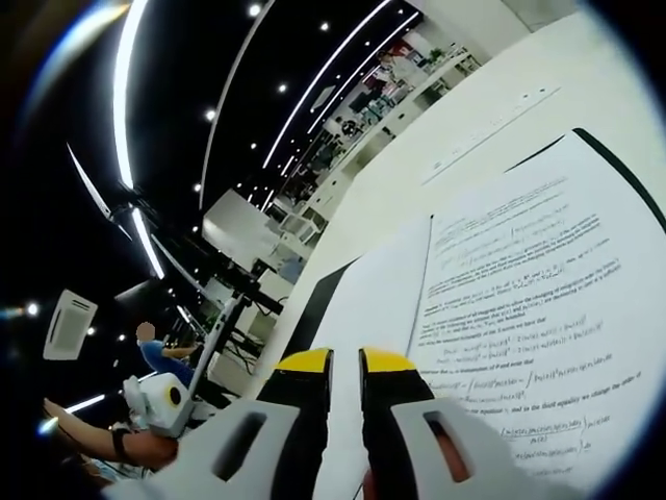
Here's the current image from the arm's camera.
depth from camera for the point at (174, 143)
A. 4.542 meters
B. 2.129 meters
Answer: B
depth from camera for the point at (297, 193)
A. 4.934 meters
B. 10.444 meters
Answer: A
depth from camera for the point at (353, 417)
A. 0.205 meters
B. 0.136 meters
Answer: B
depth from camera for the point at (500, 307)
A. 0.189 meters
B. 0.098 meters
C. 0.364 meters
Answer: B
